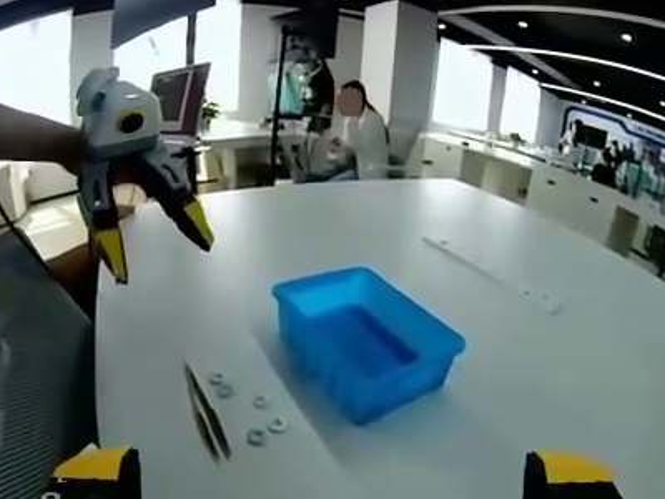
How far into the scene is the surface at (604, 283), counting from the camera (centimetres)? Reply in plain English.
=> Somewhere near 57.0 cm.
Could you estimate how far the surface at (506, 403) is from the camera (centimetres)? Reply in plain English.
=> Its depth is about 28.6 cm.
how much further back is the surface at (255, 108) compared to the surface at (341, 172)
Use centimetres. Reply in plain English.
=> By about 137.4 cm.
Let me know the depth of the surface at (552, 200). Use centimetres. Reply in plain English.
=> About 226.2 cm.
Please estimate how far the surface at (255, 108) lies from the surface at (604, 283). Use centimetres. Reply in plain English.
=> About 389.7 cm apart.
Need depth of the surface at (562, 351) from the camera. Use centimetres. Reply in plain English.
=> 36.3 cm, roughly.
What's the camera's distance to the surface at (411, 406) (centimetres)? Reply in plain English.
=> About 28.3 cm.
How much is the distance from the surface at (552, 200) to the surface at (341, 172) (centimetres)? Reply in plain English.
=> The distance is about 159.1 cm.
